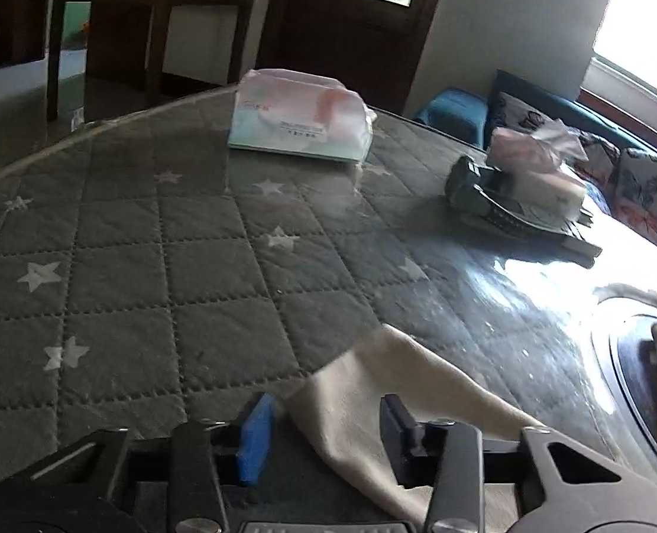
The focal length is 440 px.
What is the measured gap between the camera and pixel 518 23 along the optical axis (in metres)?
1.69

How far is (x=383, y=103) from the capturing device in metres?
2.22

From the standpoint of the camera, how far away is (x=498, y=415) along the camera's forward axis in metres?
0.19

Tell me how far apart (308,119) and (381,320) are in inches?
8.31

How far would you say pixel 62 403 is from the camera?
0.15 metres

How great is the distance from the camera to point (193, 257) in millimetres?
243

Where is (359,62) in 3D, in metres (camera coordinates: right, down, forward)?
(0.170, -1.113, 2.209)

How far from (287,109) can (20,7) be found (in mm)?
3854

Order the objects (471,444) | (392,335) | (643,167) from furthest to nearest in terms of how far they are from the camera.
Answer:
1. (643,167)
2. (392,335)
3. (471,444)

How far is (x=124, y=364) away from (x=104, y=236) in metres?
0.10

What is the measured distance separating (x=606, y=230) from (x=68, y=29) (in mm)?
3642

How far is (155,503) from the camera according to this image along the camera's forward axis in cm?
12.6

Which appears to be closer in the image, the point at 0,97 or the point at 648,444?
the point at 648,444

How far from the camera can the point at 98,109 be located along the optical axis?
214.0cm

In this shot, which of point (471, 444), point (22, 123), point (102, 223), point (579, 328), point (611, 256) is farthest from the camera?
point (22, 123)

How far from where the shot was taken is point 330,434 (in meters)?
0.16

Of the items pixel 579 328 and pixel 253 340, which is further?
pixel 579 328

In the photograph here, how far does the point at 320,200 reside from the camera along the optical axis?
13.10 inches

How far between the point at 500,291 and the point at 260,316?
0.17m

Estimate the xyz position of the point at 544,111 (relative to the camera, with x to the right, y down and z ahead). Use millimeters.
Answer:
(971, -713, 1726)

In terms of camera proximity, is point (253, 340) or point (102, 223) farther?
point (102, 223)

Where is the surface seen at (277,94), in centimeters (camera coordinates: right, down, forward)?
(-4.4, -15.1, 36.0)

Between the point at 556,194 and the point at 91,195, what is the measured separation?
0.42 meters
